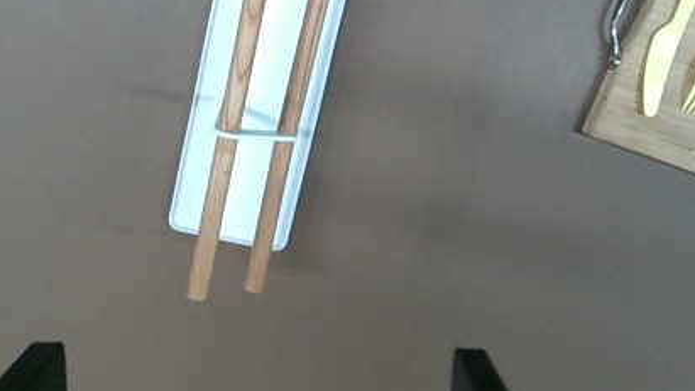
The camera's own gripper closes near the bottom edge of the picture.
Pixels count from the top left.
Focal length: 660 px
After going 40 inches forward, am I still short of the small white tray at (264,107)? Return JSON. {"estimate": false}
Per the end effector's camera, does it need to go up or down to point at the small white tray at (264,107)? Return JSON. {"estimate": "up"}
